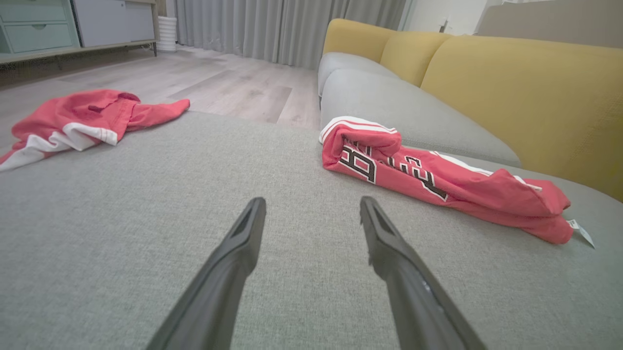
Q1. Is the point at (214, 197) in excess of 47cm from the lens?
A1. No.

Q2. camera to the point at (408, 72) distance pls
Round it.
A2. About 172cm from the camera.

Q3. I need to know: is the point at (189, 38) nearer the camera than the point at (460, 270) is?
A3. No.

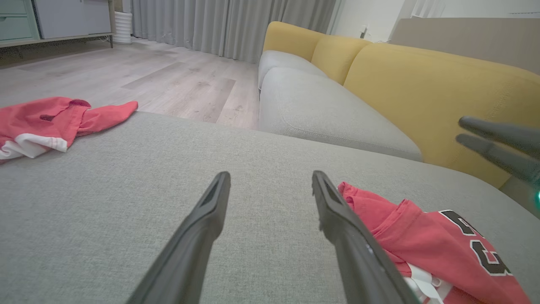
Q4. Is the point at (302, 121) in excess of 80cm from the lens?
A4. No.

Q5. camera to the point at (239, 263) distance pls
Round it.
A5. About 20cm from the camera.

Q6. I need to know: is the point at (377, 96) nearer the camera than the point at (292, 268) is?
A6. No.

